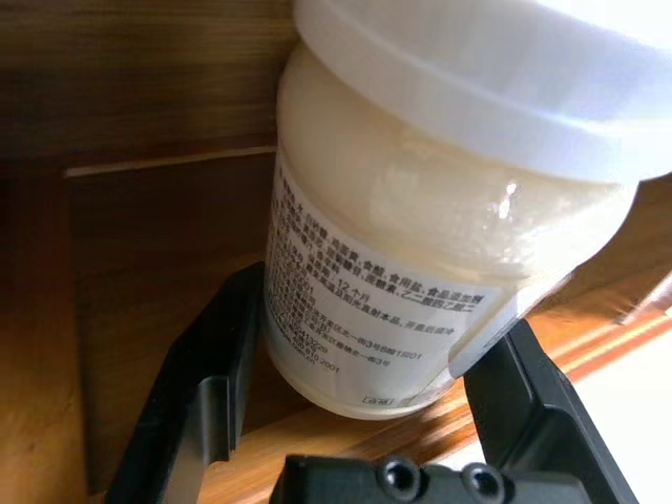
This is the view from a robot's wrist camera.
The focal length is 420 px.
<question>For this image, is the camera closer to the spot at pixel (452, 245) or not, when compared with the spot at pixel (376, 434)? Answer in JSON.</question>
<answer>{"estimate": true}</answer>
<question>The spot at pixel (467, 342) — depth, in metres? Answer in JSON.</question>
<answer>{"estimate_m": 0.070}</answer>
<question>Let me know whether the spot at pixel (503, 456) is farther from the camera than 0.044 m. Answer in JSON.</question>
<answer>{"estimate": true}</answer>
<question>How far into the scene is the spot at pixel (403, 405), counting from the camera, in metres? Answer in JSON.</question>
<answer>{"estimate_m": 0.086}</answer>
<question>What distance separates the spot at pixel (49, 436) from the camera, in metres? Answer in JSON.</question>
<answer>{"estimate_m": 0.096}</answer>
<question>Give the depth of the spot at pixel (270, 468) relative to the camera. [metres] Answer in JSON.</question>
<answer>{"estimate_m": 0.097}</answer>
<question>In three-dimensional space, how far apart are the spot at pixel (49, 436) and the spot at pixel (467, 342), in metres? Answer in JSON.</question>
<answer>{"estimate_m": 0.097}</answer>
